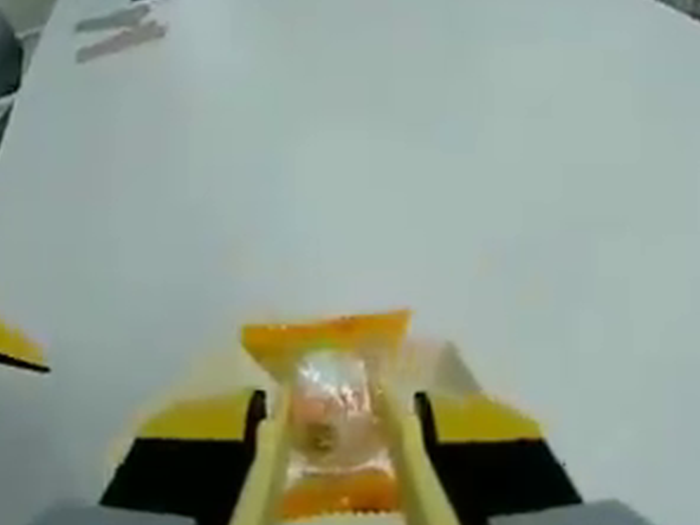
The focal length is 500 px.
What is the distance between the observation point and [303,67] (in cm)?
56.2

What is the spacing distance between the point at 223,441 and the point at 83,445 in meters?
0.228

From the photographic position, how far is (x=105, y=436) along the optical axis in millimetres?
260

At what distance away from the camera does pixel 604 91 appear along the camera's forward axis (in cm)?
52.2

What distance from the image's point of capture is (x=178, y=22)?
27.39 inches

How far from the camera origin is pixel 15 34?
1179 mm

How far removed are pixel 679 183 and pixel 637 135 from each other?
0.263ft

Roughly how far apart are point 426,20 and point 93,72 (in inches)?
19.47

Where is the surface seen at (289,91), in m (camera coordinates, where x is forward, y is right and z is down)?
(0.525, -0.067, -0.189)

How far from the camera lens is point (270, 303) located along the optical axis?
1.082 ft

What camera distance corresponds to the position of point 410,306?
32.6 cm

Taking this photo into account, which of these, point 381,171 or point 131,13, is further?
point 131,13

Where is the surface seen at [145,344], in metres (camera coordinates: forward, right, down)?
(0.307, -0.133, 0.058)

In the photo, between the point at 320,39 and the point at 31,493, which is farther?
the point at 320,39

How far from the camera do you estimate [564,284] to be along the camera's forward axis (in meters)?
0.332

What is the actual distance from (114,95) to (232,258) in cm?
33.0

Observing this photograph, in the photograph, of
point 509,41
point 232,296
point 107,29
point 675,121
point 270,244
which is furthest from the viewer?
point 107,29

